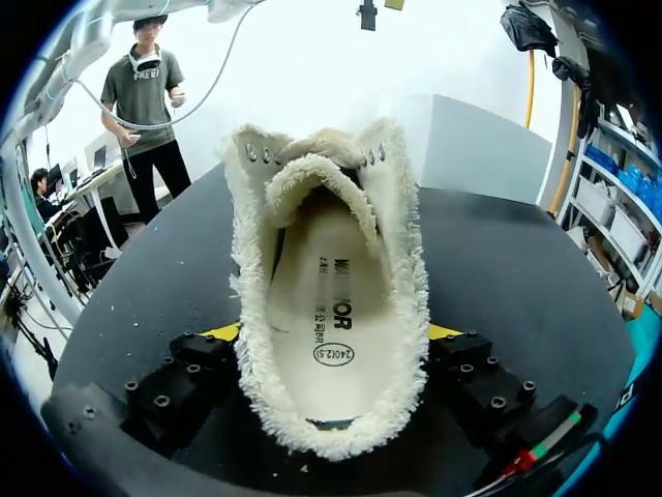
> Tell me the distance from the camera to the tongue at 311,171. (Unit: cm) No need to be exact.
10
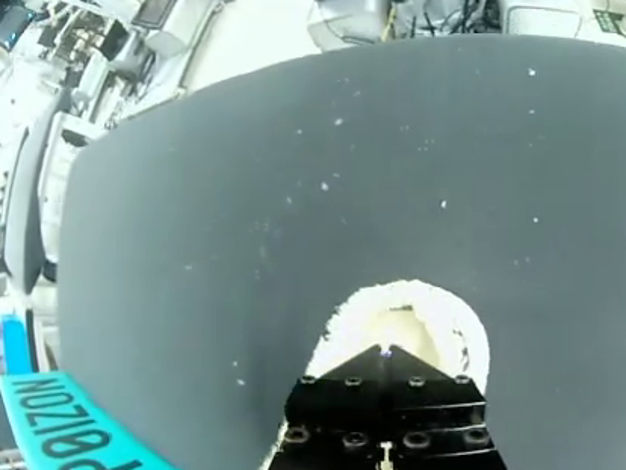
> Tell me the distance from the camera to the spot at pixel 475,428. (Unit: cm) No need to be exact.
6
